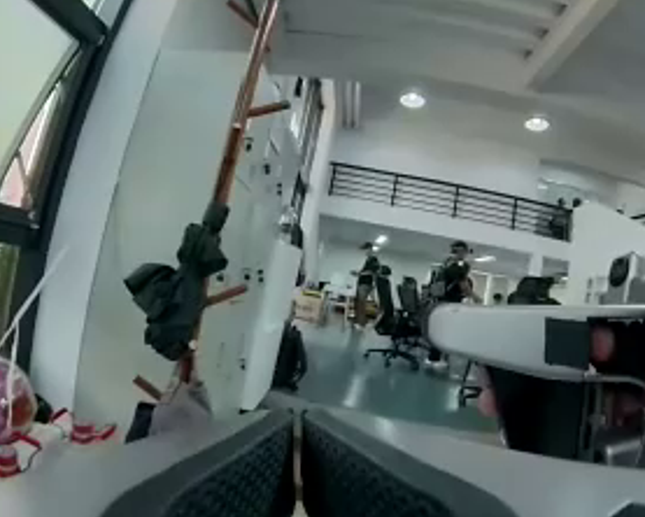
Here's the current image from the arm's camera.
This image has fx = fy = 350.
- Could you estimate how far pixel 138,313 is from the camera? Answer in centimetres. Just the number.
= 106
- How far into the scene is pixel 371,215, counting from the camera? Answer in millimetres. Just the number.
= 5662
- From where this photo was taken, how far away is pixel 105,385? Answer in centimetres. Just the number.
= 105
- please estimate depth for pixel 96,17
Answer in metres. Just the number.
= 1.03
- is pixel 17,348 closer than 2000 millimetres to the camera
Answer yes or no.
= yes
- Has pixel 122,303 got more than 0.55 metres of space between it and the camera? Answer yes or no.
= yes
